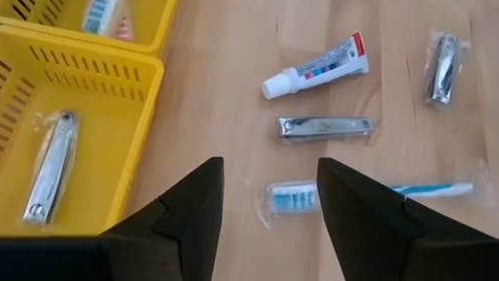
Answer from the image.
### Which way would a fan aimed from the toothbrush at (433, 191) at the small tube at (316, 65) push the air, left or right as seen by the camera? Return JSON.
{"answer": "left"}

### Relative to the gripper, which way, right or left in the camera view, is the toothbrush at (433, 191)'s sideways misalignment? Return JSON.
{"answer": "right"}

